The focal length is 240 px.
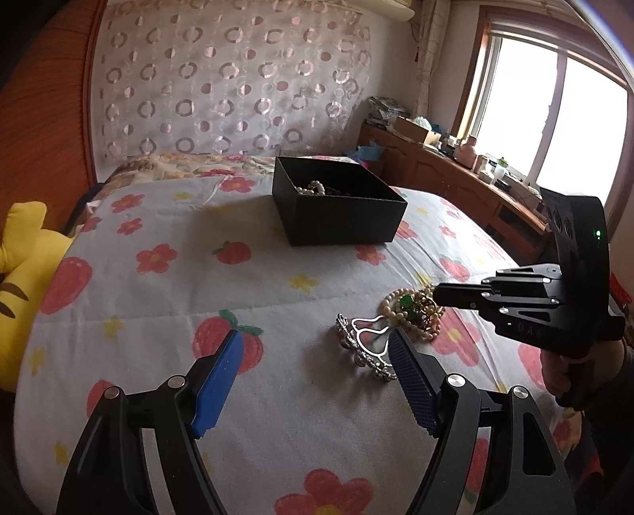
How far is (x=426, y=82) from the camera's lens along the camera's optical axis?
1.509 metres

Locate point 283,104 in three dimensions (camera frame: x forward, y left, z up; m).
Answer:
(1.664, 0.276, 1.361)

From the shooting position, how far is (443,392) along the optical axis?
2.69 inches

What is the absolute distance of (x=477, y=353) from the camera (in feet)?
0.595

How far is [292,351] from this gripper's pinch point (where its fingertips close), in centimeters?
3.8

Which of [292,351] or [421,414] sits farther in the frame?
[292,351]

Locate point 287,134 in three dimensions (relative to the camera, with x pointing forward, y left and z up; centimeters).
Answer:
(186.4, 24.8, 116.7)

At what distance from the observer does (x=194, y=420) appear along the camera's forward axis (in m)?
0.058

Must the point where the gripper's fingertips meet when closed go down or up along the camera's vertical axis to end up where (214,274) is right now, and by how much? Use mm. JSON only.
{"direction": "up", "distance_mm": 31}

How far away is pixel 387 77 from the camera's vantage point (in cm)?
171.5

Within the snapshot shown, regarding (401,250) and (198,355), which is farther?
(401,250)

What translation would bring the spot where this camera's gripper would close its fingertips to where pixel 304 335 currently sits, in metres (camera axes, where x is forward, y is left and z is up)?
(0.040, 0.009, -0.012)

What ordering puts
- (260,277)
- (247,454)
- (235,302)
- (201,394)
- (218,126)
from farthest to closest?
(218,126) > (260,277) > (235,302) > (247,454) > (201,394)

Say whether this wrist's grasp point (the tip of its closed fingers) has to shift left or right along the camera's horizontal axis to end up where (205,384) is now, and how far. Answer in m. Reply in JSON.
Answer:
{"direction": "left", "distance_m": 0.039}

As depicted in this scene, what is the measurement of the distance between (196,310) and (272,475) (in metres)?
0.126

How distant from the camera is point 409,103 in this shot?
1.792 m

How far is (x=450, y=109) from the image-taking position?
1.516 m

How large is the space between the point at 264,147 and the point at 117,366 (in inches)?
83.36

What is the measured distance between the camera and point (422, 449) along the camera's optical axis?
4.50 inches

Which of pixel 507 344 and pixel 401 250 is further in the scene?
pixel 401 250

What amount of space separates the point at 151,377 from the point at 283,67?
6.979ft

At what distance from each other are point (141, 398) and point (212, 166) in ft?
4.065

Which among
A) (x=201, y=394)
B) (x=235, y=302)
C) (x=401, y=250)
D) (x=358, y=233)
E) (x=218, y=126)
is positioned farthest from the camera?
(x=218, y=126)

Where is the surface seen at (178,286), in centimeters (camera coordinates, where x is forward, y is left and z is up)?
(17.8, 11.3, -1.4)

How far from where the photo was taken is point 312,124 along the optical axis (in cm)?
185.5

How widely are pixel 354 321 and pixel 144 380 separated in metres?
0.160

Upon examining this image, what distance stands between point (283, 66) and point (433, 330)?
2096 mm
